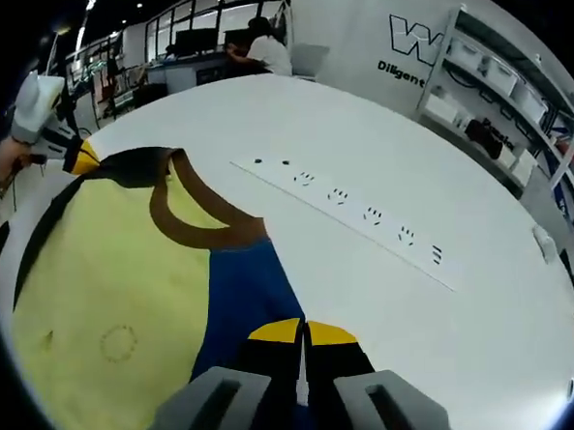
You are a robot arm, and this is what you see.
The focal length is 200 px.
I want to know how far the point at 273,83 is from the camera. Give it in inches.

Maybe 22.8 in.

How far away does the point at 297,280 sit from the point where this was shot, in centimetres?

I'd say 14.4 cm.

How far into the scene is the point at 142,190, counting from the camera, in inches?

That's 7.0 in.

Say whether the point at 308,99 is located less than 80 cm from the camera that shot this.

Yes

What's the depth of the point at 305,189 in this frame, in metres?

I'd estimate 0.212 m.

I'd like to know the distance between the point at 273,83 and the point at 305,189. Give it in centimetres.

It's about 55.8 cm.

